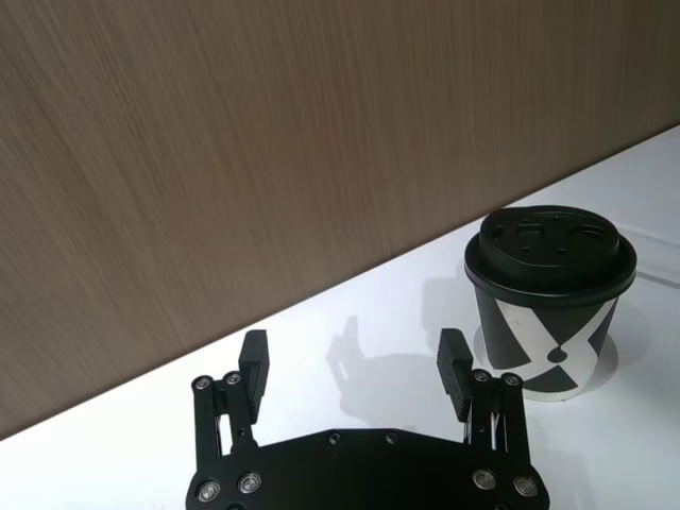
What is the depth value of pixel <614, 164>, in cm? The camera sees pixel <614, 164> at a depth of 54.9 cm.
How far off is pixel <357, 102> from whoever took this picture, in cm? From where the picture was taken, pixel <357, 102> is about 37.1 cm away.
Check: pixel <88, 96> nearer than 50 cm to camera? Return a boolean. True
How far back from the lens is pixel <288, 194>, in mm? Looking through the camera, pixel <288, 194> is about 374 mm away.
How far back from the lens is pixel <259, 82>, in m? In this image, the depth of pixel <259, 82> is roughly 0.327 m.
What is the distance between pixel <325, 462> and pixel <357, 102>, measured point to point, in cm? From pixel <325, 462> to pixel <357, 102> it is 32.1 cm.
